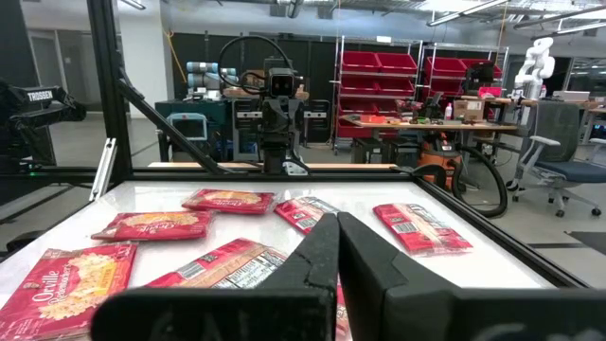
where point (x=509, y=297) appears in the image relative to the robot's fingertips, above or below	below
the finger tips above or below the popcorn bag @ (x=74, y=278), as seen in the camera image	above
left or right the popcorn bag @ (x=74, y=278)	left
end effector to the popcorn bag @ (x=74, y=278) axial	19cm
